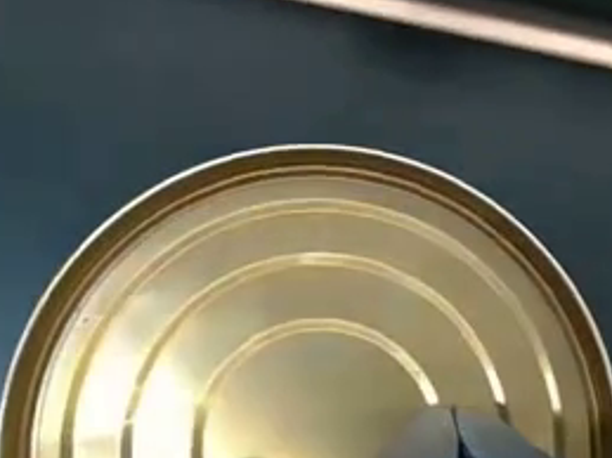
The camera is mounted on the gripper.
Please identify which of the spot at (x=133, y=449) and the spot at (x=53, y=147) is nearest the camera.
The spot at (x=133, y=449).
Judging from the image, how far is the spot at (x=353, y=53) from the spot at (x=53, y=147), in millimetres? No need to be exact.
Around 61 millimeters.
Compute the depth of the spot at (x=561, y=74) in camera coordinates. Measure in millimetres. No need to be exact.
Around 156 millimeters.
